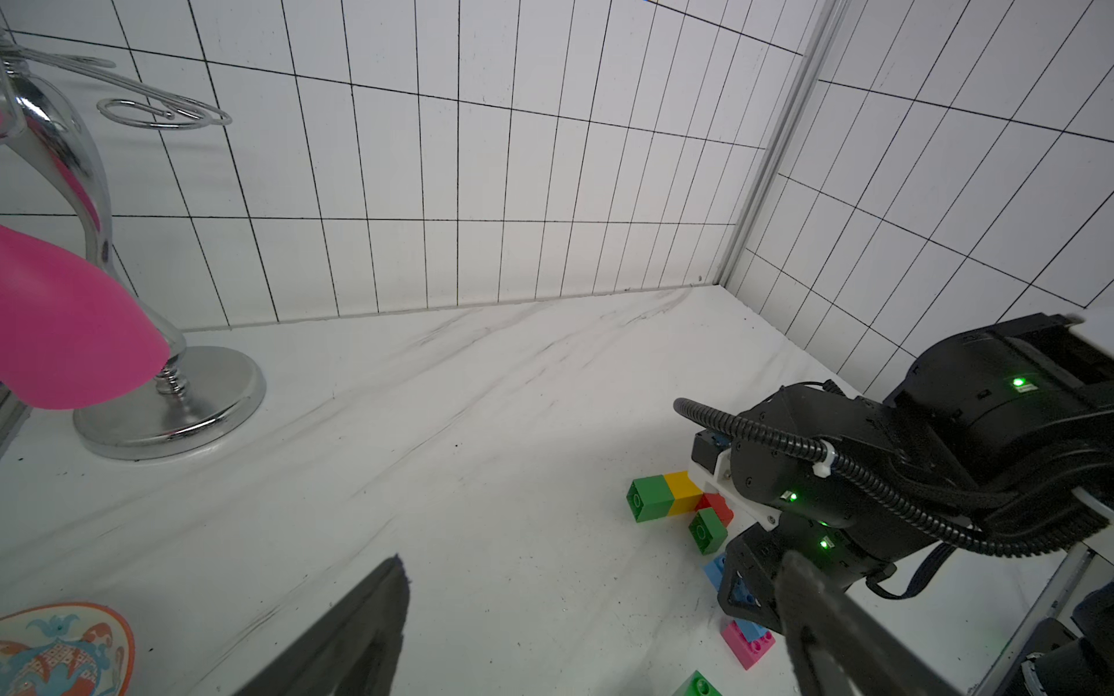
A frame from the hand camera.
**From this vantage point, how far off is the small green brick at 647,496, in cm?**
41.7 centimeters

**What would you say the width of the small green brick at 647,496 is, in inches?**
1.9 inches

